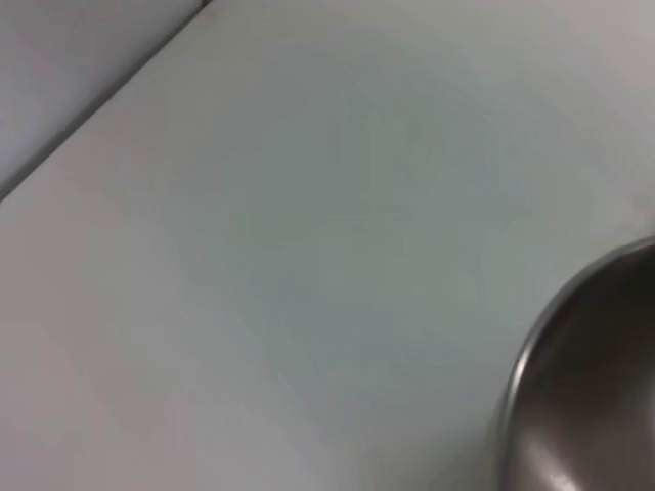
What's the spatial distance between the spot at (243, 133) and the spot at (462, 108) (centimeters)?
12.9
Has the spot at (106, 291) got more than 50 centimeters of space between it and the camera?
no
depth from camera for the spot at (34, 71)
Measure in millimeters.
317
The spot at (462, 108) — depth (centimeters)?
36.9
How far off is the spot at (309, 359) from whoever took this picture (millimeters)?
287
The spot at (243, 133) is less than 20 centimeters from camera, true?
no
